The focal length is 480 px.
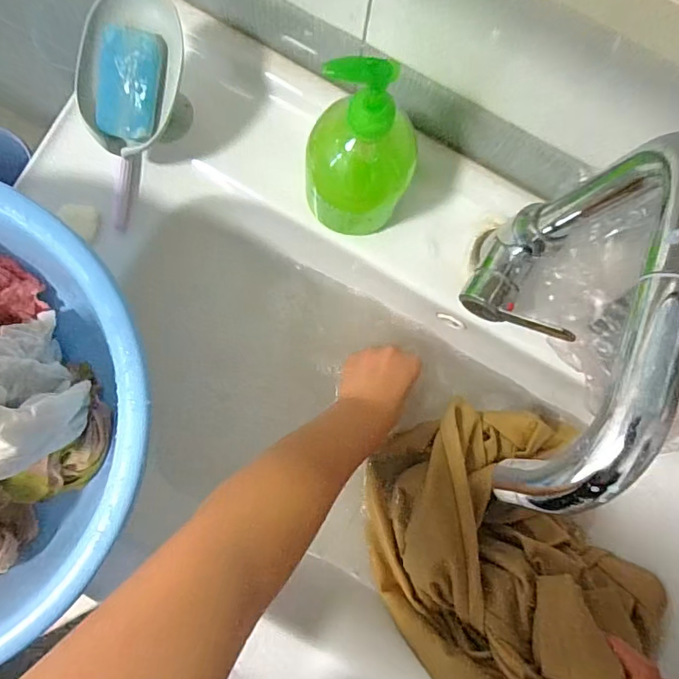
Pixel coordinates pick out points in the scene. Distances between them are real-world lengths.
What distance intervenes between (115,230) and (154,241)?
3.6 cm

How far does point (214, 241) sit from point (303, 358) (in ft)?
0.475

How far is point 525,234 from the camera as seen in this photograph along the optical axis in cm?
34.6

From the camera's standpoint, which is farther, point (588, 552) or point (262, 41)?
point (588, 552)

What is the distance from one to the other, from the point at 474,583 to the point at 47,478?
1.179 feet

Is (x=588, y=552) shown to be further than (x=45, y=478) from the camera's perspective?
Yes

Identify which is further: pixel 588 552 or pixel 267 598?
pixel 588 552

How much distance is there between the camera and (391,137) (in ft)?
1.111

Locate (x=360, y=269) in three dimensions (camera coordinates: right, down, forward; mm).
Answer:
(19, -70, 480)

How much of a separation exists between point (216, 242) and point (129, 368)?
0.614 feet

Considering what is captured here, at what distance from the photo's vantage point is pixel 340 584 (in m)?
0.451

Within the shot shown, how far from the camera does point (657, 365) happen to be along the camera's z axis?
18.6cm

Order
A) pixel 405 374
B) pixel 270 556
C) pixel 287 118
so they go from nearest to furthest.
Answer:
pixel 270 556 → pixel 287 118 → pixel 405 374

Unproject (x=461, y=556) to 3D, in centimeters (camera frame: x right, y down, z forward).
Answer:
(10.5, 18.8, 42.3)

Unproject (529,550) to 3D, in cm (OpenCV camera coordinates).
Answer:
(16.3, 18.3, 42.5)

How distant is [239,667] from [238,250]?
36.1 cm

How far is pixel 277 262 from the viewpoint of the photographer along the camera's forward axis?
479mm

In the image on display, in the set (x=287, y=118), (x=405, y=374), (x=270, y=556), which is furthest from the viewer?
(x=405, y=374)

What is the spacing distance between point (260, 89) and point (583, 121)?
0.263 meters

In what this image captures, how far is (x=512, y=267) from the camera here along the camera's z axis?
37.5 centimetres

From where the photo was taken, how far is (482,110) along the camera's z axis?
36.9 cm

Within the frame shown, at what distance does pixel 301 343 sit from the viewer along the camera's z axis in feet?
1.598

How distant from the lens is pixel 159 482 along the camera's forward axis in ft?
1.446
